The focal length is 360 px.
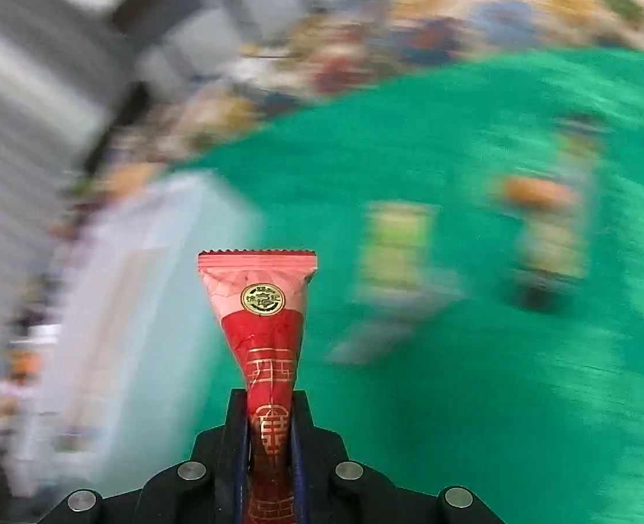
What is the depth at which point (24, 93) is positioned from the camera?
1.218 m

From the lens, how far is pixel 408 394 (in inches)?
9.71

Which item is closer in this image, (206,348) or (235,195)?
(206,348)

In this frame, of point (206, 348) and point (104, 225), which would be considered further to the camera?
point (104, 225)

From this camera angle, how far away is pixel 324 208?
0.396 meters

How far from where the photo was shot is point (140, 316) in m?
0.330

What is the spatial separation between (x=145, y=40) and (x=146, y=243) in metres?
1.221

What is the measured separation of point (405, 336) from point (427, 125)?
0.792 ft

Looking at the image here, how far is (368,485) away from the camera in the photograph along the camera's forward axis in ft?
0.226

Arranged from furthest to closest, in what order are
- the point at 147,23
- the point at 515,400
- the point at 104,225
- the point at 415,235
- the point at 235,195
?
the point at 147,23, the point at 104,225, the point at 235,195, the point at 415,235, the point at 515,400

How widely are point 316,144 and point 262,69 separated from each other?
619 mm

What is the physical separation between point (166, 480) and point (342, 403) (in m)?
0.221

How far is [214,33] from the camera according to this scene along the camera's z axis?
1.115 m

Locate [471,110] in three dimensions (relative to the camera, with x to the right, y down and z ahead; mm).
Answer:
(170, -169, 350)

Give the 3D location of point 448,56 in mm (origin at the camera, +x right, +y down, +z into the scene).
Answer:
(239, -372, 544)

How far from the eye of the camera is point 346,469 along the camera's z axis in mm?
74

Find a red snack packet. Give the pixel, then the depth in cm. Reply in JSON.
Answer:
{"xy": [264, 354], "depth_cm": 10.8}

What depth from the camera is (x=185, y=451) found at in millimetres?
323
